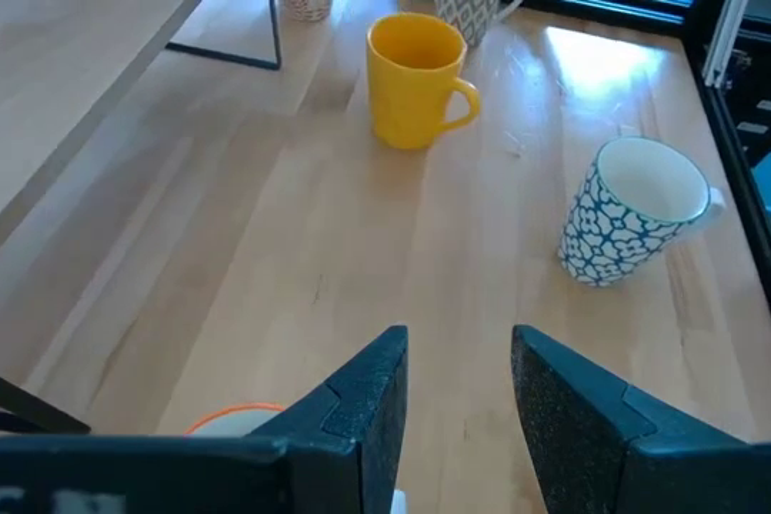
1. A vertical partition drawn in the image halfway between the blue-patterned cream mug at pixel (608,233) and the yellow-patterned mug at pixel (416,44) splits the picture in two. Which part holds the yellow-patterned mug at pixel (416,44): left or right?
Left.
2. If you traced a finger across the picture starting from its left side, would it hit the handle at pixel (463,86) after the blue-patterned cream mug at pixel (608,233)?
No.
